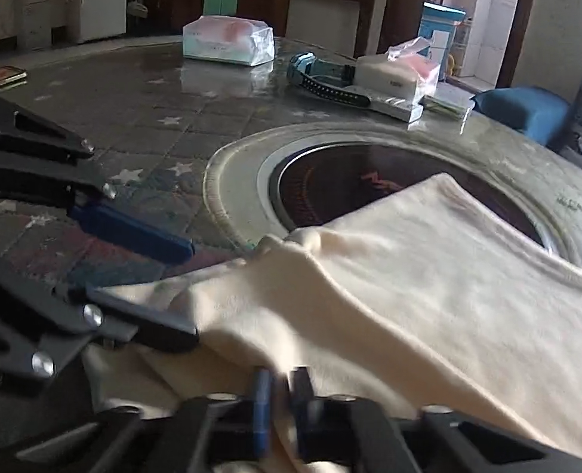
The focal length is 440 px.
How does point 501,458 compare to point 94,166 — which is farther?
point 94,166

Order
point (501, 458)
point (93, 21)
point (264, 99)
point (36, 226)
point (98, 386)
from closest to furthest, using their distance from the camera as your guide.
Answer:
point (501, 458) < point (98, 386) < point (36, 226) < point (264, 99) < point (93, 21)

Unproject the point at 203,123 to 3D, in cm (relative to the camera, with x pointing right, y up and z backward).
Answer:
(-8.5, 11.1, -42.1)

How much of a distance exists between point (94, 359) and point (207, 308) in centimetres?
5.5

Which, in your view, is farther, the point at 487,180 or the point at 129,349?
the point at 487,180

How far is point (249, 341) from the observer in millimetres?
163

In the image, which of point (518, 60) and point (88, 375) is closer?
point (88, 375)

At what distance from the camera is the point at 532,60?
1.801 meters

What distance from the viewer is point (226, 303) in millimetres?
198

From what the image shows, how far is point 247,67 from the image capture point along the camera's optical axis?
62.1cm

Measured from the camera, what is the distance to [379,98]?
51.1 centimetres

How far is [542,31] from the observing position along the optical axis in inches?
67.56

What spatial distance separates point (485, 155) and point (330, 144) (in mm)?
188

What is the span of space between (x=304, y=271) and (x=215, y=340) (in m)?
0.063

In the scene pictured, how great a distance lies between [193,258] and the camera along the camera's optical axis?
0.253m

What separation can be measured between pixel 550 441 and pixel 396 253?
15.3cm

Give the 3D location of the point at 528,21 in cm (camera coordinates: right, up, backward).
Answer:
(114.9, 106.1, -174.7)

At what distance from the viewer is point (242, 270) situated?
21.6 cm

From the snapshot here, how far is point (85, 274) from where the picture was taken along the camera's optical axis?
0.228 meters

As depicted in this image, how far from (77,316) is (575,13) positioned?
2269 mm

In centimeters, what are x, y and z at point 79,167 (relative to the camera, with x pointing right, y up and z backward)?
(-9.0, 3.1, -17.3)

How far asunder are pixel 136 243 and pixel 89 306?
4.9 centimetres

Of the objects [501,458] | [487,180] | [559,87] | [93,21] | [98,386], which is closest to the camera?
[501,458]
